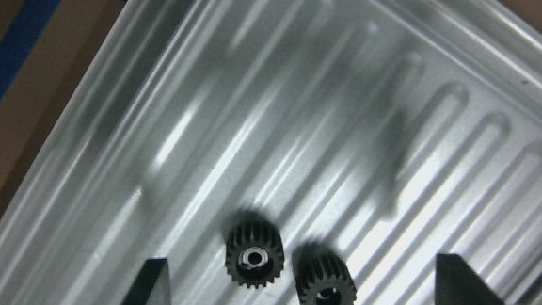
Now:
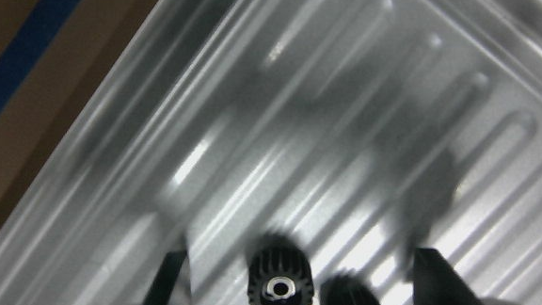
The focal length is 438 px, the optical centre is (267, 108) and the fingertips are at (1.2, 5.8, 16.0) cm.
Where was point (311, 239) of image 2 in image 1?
[279, 212]
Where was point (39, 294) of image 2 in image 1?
[38, 283]
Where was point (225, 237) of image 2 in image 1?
[202, 217]
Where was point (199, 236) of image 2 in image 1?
[179, 218]
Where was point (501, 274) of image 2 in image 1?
[450, 228]
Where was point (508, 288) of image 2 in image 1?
[458, 242]
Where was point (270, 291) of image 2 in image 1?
[246, 261]
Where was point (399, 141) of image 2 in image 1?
[350, 118]
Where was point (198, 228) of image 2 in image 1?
[177, 211]
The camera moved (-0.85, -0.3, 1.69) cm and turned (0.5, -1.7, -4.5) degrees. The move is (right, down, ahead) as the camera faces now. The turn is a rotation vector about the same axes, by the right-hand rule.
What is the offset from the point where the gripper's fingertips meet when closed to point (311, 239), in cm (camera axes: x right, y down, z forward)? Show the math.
Match in image 1: (279, 212)
Lens distortion: small
Without the rotation = (279, 212) rotated by (-0.5, 1.7, 4.5) degrees = (284, 217)
Shift in x = 284 - 311 = -27 px
Pixels from centre = 284 - 267 = 17 px
Depth = (focal length · move right - pixels from centre · move ahead) / shift = (438 · (-0.85) - 17 · 1.69) / (-27) = (-372.3 - 28.73) / (-27) = -401.03 / (-27) = 14.9 cm
Right of the camera = (x - centre x) · depth / focal length = (311 - 267) · 14.9 / 438 = 1.5 cm
Down from the camera = (y - centre y) · depth / focal length = (239 - 108) · 14.9 / 438 = 4.5 cm
Offset = (right, down, depth) - fingertips = (1.5, 4.5, 14.9) - (1.2, 5.8, 16.0) = (0.3, -1.3, -1.1) cm
Between the fingers? maybe
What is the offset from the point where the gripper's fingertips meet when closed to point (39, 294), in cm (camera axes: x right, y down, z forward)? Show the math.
Match in image 1: (38, 283)
Lens distortion: small
Without the rotation = (38, 283) rotated by (-0.5, 1.7, 4.5) degrees = (41, 267)
Shift in y = 267 - 294 = -27 px
Pixels from centre = 267 - 108 = 159 px
Depth = (focal length · move down - pixels from centre · move ahead) / shift = (438 · (-0.3) - 159 · 1.69) / (-27) = (-131.4 - 268.71) / (-27) = -400.11 / (-27) = 14.8 cm
Right of the camera = (x - centre x) · depth / focal length = (39 - 267) · 14.8 / 438 = -7.7 cm
Down from the camera = (y - centre y) · depth / focal length = (294 - 108) · 14.8 / 438 = 6.3 cm
Offset = (right, down, depth) - fingertips = (-7.7, 6.3, 14.8) - (1.2, 5.8, 16.0) = (-8.9, 0.5, -1.2) cm
Between the fingers? no
